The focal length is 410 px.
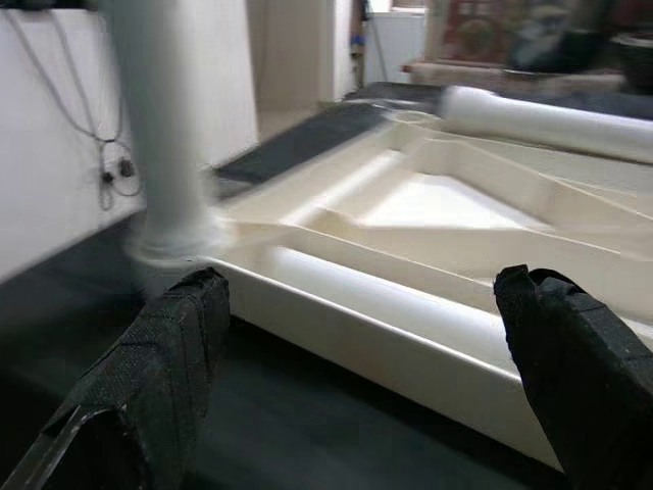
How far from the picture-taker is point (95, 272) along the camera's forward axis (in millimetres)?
268

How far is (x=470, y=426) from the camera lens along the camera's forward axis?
0.528 ft

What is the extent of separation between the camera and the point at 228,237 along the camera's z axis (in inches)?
8.74

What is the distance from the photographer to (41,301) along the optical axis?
0.793ft

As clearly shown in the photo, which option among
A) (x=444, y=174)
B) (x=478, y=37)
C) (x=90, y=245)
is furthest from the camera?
(x=478, y=37)

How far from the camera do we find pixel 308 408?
180 millimetres

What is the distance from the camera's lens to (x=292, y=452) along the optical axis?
16.2cm

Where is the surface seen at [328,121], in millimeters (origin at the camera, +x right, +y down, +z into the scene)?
(1, -172, 590)

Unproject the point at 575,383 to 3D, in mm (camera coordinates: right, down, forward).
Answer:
(44, 25, 72)

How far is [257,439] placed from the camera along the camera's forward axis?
0.167 metres

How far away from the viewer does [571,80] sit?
97.4cm

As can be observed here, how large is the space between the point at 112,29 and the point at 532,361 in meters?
0.188

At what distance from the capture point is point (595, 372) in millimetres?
67

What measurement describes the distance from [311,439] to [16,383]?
0.468 ft

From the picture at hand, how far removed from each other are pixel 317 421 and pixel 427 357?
2.24 inches

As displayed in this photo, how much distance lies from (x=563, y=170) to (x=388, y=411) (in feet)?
0.960

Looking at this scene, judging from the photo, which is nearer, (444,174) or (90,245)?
(90,245)

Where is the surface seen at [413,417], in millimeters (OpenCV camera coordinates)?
(37, 75, 176)

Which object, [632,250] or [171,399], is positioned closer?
[171,399]

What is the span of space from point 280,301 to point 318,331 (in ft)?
0.073

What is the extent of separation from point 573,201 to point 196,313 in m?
0.310

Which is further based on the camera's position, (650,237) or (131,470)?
(650,237)

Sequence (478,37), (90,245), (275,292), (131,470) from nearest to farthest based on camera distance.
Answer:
(131,470)
(275,292)
(90,245)
(478,37)
